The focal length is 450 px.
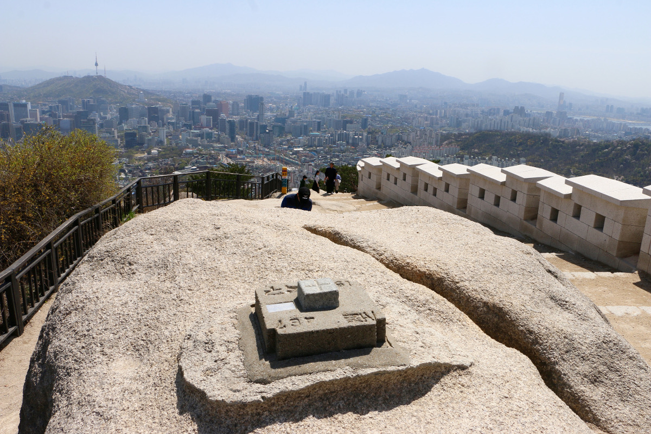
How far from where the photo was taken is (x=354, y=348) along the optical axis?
3260 millimetres

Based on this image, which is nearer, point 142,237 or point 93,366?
point 93,366

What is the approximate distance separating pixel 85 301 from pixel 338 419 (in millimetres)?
2787

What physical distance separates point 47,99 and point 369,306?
277 feet

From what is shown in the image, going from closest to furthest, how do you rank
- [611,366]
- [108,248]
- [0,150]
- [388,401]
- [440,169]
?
[388,401] → [611,366] → [108,248] → [0,150] → [440,169]

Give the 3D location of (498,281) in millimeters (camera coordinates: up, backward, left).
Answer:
(-678, -4695, -1823)

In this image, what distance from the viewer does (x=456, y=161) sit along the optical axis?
110ft

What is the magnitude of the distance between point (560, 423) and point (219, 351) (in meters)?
2.38

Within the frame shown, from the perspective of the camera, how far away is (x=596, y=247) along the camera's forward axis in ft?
23.1

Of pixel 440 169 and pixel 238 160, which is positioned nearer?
pixel 440 169

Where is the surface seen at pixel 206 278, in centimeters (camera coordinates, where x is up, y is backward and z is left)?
(-64, -459, 122)

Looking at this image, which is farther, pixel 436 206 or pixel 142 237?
pixel 436 206

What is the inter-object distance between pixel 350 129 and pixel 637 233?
2690 inches

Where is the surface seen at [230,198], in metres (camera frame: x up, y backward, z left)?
(0.55, -13.39, 2.86)

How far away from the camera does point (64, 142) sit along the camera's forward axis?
392 inches

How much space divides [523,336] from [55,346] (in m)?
4.10

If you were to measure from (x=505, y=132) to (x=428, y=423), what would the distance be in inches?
1831

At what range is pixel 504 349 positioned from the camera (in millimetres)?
3814

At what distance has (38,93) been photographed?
2958 inches

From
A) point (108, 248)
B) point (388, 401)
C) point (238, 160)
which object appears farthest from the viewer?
point (238, 160)

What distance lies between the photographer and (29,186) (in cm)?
834

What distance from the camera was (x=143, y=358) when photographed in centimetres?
352

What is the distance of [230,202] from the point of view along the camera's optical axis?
10539 millimetres
